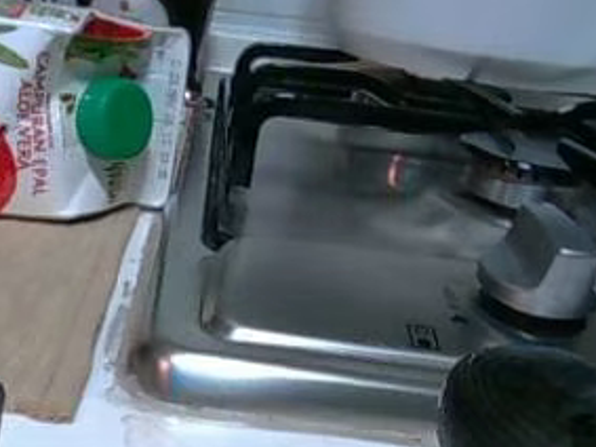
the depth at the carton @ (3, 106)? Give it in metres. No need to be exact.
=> 0.28
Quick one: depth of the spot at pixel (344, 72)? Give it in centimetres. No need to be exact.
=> 50
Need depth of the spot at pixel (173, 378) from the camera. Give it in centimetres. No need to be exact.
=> 19
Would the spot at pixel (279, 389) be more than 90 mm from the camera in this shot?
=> Yes.
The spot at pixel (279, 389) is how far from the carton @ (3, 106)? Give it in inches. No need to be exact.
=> 6
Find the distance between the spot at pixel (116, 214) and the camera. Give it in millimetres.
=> 312
